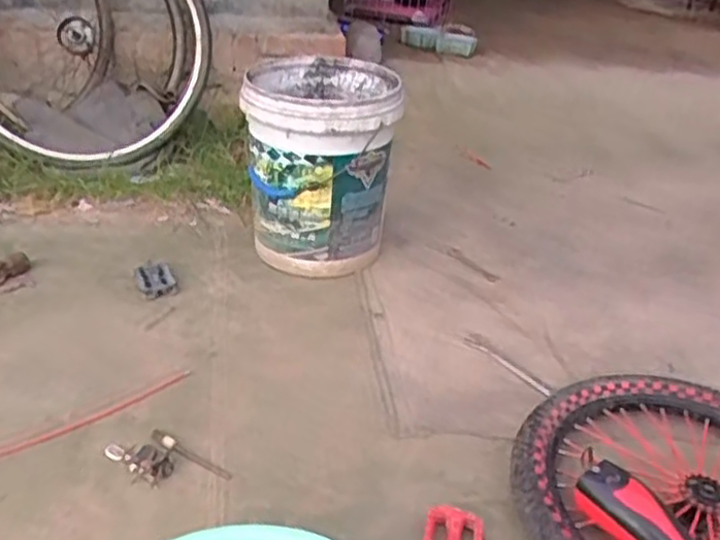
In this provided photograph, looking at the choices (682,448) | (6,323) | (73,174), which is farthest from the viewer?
(73,174)

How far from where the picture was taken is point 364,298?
1441mm

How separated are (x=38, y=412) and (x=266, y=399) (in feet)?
1.081

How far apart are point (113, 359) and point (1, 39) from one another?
1167 millimetres

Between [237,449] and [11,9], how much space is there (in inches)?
56.81

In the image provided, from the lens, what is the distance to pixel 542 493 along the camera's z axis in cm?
95.0

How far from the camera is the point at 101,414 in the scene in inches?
43.30

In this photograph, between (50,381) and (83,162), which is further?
(83,162)

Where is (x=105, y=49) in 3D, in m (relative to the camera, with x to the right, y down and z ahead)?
(-0.678, -0.587, 1.998)

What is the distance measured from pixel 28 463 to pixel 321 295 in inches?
24.54

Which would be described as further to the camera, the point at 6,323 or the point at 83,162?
the point at 83,162

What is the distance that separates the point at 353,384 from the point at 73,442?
1.404 feet

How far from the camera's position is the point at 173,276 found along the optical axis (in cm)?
143.1

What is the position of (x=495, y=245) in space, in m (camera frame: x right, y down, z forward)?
(0.304, -0.054, 1.679)

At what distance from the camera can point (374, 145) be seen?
4.598ft

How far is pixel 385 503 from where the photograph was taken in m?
1.008

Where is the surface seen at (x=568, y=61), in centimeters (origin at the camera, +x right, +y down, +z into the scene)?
(63.8, -63.8, 229.0)

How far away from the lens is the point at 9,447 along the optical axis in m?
1.019

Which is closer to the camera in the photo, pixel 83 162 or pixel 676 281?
pixel 676 281

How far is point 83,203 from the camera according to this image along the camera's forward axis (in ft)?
5.571

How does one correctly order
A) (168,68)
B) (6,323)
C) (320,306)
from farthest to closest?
(168,68) > (320,306) > (6,323)

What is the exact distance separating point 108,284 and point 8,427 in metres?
0.412

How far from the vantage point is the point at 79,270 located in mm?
1463
